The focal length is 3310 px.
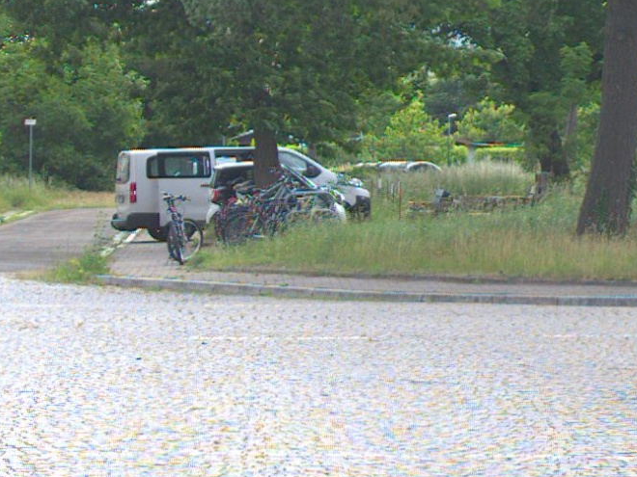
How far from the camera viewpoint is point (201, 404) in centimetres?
2043

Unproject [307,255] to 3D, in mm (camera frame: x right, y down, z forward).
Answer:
(-147, 229, 43698)

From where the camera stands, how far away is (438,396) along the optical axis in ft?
69.3

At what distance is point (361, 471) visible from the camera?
16146mm

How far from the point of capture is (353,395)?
21.3 m

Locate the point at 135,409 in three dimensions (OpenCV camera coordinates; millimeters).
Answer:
(-1099, 1021, 19907)

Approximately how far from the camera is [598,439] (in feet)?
59.1

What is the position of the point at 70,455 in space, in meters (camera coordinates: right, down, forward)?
(-1.28, 1.11, 17.07)

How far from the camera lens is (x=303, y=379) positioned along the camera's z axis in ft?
74.8

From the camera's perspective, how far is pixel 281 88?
57229 mm

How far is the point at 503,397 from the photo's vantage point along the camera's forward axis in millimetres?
21040

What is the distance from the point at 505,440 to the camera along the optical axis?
17.9 metres
